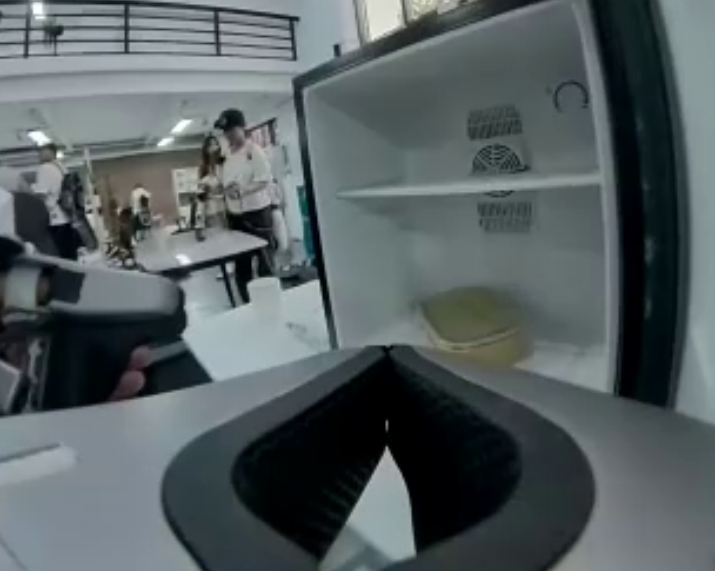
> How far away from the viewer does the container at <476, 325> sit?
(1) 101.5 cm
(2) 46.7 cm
(2) 46.7 cm
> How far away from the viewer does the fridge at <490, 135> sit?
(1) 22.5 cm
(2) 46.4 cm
(2) 46.4 cm
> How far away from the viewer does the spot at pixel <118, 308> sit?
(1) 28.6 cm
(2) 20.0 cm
(2) 20.0 cm
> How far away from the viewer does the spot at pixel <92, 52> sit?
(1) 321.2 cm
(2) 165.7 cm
(1) 321.2 cm
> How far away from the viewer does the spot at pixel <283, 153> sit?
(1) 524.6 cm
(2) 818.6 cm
(1) 524.6 cm
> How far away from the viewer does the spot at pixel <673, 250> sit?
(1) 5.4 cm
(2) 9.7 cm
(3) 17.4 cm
(3) 17.4 cm
